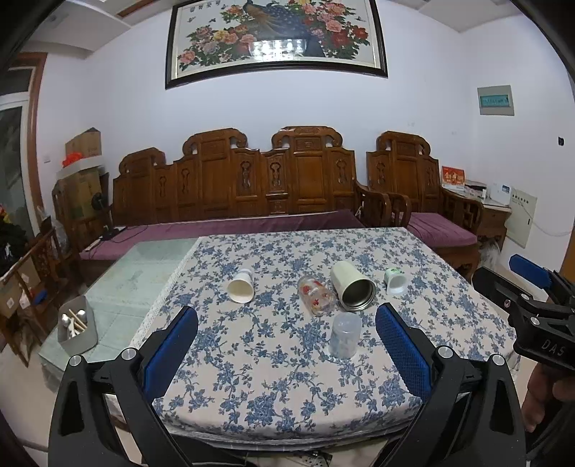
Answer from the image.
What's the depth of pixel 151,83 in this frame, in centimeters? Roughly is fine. 125 centimeters.
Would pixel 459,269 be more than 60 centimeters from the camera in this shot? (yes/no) Yes.
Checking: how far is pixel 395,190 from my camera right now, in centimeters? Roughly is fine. 157 centimeters.
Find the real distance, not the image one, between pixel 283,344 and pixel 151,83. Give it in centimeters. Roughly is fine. 213 centimeters.
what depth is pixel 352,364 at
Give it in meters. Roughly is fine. 0.37 meters.
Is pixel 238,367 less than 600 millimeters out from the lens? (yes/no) Yes.
